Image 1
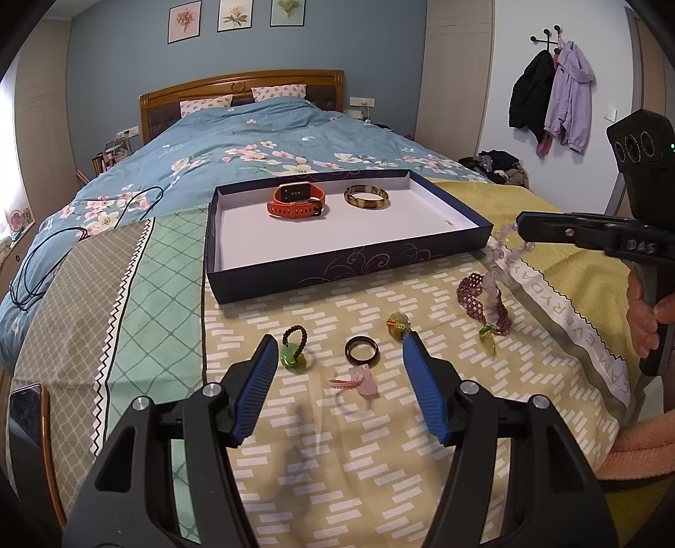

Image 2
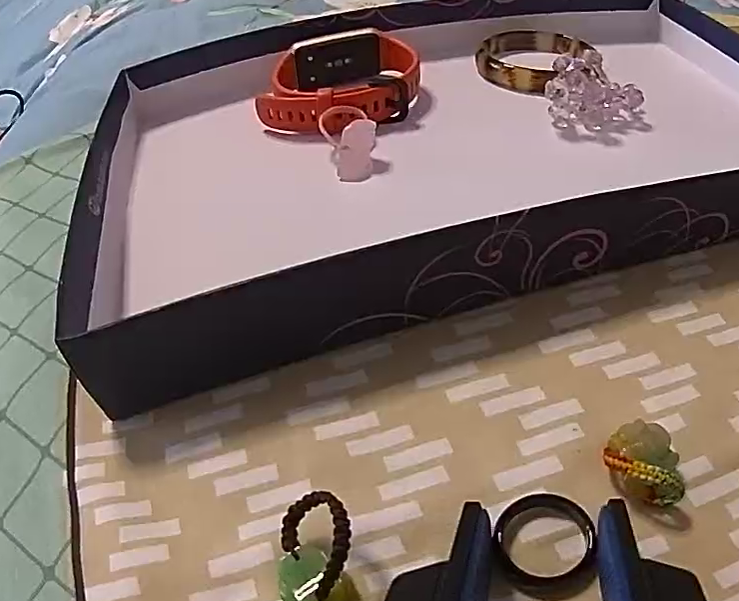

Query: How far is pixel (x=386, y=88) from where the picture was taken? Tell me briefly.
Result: Approximately 24.0cm.
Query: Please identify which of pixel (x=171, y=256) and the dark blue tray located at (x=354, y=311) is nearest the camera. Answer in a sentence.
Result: The dark blue tray located at (x=354, y=311) is nearer the lens.
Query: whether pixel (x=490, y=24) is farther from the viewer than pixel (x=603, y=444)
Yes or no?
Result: Yes.
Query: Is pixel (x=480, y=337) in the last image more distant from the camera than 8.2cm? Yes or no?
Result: Yes.
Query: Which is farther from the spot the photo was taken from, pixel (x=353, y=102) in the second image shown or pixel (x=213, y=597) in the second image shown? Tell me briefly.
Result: Pixel (x=353, y=102) in the second image shown.
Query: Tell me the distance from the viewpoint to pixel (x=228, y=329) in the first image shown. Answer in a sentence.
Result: It's roughly 17.1cm from the lens.
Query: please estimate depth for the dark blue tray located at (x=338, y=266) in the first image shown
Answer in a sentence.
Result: It's about 20.9cm away.
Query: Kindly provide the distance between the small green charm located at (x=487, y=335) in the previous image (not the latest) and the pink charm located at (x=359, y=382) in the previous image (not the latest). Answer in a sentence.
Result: They're about 10.9cm apart.
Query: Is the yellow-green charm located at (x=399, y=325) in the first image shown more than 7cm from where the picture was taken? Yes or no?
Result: Yes.
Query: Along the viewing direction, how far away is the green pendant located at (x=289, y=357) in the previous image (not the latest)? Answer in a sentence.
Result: It's 15.2cm away.
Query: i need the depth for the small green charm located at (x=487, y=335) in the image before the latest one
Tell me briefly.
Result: Depth: 17.6cm.
